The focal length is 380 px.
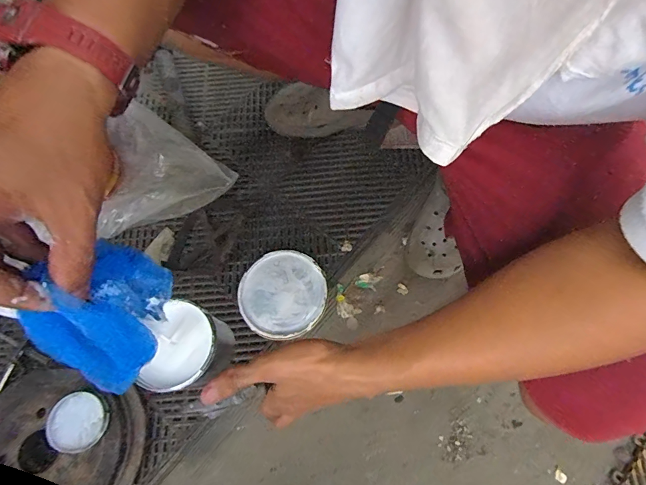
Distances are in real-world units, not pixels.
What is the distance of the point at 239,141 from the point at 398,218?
0.357 meters

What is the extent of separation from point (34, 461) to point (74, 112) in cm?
55.3

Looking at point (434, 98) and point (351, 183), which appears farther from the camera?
point (351, 183)

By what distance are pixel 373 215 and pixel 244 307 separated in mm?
282

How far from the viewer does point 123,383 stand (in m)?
0.258

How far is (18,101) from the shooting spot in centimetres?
21.3

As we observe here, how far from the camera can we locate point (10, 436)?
1.842 feet

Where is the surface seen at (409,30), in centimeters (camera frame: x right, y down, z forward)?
(6.2, -15.1, 26.4)

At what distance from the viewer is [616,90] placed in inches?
7.83

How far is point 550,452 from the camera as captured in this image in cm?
57.1

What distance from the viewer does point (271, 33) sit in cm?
47.3

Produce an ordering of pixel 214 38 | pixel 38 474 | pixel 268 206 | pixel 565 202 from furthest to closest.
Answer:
pixel 268 206
pixel 38 474
pixel 214 38
pixel 565 202

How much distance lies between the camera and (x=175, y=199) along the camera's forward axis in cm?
68.8

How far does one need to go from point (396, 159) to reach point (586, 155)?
0.417 metres

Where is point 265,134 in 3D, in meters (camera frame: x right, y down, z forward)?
(-0.114, -0.218, 0.774)

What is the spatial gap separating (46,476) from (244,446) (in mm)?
253

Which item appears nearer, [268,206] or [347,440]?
[347,440]

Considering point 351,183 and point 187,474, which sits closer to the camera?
point 187,474

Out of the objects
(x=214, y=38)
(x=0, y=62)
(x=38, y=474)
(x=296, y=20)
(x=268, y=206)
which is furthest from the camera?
(x=268, y=206)

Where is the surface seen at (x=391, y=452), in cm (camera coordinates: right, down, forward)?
(11.1, 33.4, 59.3)

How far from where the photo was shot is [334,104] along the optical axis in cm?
31.1

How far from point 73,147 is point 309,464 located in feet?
1.832

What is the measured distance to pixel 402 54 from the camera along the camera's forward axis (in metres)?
0.282
